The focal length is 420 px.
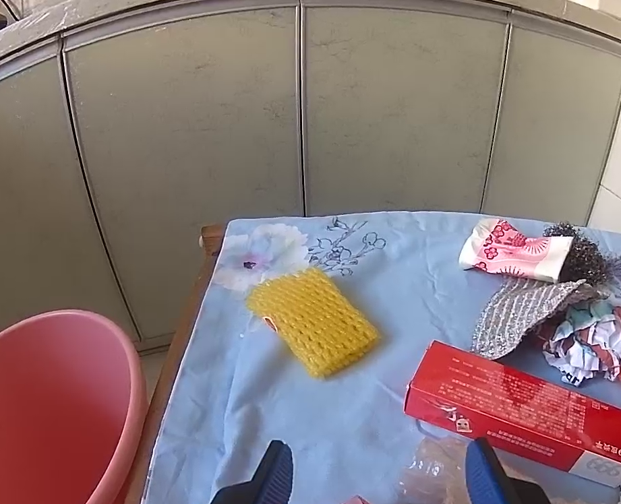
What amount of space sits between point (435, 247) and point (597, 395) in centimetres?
18.4

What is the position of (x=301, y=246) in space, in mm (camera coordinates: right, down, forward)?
(-8, -5, 359)

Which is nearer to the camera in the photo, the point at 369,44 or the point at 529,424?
the point at 529,424

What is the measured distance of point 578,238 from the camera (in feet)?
0.999

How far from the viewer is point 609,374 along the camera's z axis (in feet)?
0.683

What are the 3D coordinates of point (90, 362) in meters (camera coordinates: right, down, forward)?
(-0.188, 0.080, 0.306)

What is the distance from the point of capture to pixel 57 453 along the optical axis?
32.2cm

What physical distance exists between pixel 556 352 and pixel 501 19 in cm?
70.8

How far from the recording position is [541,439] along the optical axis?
172 millimetres

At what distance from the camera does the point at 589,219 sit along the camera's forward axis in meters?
0.966

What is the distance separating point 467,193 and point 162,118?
0.629 m

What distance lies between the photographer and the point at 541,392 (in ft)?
0.638

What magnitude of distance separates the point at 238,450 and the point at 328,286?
0.130 meters

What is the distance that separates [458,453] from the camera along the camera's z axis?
0.517ft

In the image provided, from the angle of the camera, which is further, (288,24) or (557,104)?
(557,104)

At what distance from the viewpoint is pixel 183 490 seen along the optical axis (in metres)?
0.181

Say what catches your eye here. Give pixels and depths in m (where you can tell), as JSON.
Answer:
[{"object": "clear plastic bag", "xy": [439, 487]}, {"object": "red box", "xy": [520, 413], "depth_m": 0.184}, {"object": "blue floral cloth", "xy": [372, 426], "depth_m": 0.212}, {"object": "pink bin", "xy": [21, 447]}]

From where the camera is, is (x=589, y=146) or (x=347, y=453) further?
(x=589, y=146)
